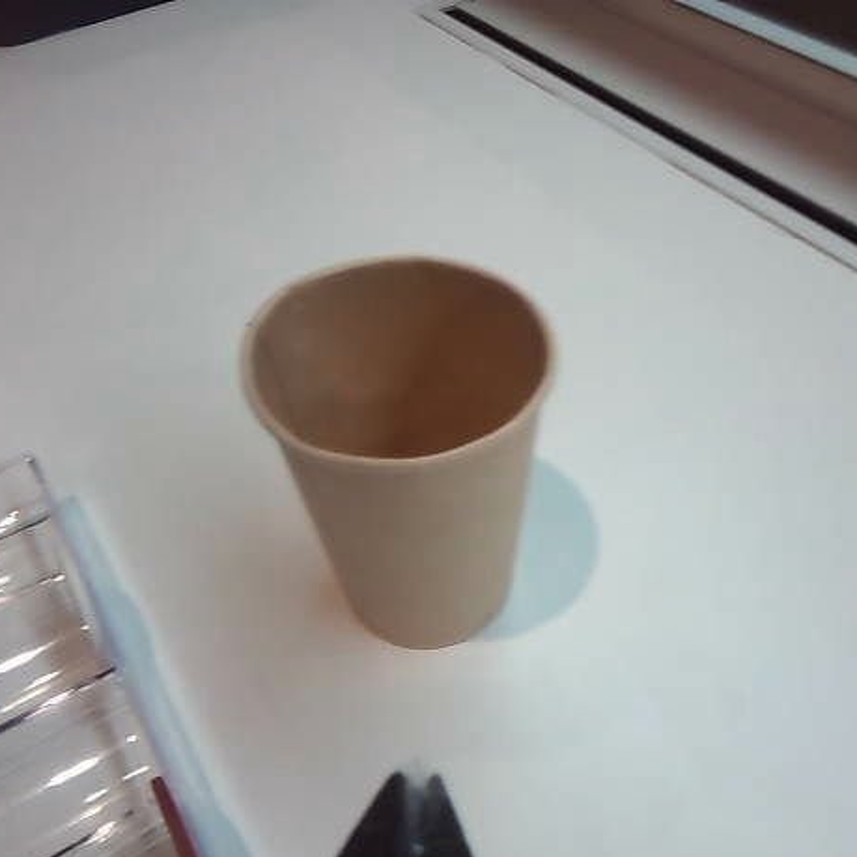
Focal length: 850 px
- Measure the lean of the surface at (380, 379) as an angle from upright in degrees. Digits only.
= 5
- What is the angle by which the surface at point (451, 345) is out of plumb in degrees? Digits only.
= 8
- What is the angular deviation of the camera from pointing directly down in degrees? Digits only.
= 45
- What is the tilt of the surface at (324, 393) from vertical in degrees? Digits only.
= 5
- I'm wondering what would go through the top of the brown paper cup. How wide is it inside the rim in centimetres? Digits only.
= 7
